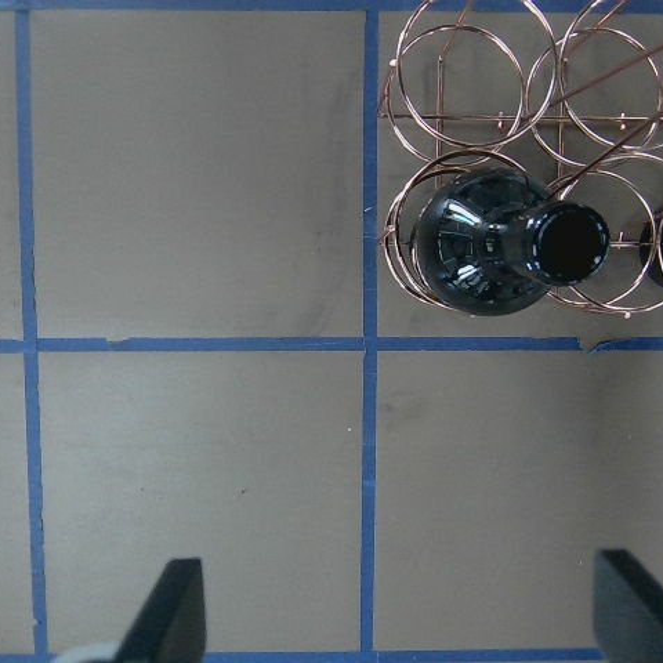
horizontal and vertical gripper correction for the bottle at (492, 241) = 0.049 m right, 0.087 m up
TCP to the bottle at (492, 241) along tool axis = 0.119 m
